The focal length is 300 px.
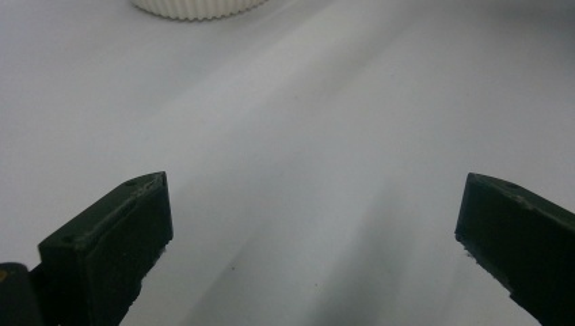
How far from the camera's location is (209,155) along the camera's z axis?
15.9 centimetres

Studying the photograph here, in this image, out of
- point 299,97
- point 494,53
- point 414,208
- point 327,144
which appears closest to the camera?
point 414,208

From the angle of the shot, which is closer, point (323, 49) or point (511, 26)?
point (323, 49)

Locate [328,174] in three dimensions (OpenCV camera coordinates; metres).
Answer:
(0.022, 0.006, 0.156)

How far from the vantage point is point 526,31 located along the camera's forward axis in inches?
10.06

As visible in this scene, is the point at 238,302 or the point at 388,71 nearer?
the point at 238,302

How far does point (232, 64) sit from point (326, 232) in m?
0.134

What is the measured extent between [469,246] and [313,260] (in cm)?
6.3

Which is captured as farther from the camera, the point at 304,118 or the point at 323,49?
the point at 323,49

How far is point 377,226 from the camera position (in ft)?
0.462

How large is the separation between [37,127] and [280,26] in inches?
7.00

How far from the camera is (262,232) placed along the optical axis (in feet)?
0.444

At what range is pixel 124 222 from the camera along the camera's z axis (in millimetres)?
66

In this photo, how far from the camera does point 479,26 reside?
0.257m

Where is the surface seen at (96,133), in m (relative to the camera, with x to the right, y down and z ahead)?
(-0.106, -0.016, 0.163)

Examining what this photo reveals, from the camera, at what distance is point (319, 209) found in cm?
14.4

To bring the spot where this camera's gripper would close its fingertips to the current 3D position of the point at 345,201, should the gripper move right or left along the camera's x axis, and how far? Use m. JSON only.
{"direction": "right", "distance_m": 0.019}

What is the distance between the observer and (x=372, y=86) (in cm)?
20.0

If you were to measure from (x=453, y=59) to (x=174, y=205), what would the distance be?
0.225m

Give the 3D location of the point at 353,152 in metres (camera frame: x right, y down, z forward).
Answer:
(0.037, -0.006, 0.166)

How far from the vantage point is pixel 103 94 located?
18.1 cm

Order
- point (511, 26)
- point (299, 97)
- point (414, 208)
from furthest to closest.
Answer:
point (511, 26) → point (299, 97) → point (414, 208)

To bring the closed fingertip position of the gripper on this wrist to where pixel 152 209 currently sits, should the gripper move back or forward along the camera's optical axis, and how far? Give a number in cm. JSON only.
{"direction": "back", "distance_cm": 3.5}

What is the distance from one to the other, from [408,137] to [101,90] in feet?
0.629

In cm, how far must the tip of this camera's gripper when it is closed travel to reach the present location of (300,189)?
3.7

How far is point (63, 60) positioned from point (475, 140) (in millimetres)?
272

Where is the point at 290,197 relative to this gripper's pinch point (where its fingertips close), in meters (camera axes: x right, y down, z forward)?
(-0.008, 0.010, 0.033)
